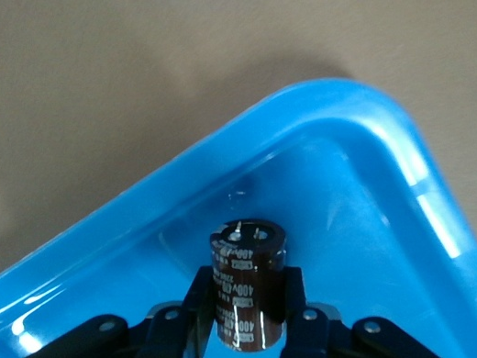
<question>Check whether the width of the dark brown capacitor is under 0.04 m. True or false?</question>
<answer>True.</answer>
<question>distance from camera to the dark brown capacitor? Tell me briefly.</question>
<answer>The dark brown capacitor sits about 0.130 m away.</answer>
